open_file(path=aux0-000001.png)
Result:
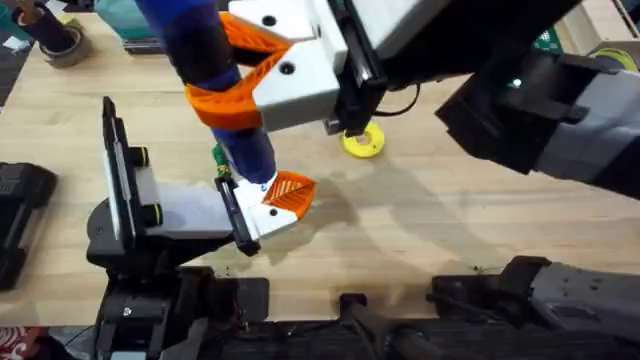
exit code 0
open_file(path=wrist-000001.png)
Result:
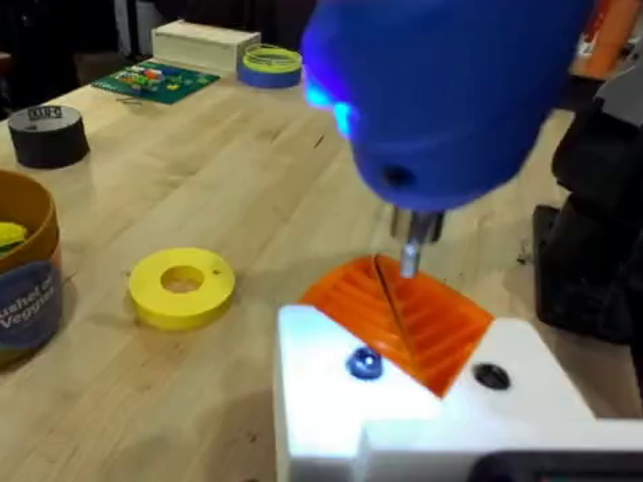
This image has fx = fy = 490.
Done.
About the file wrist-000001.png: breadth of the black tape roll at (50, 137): 83mm
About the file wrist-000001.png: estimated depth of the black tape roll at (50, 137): 568mm
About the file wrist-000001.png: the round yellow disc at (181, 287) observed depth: 423mm
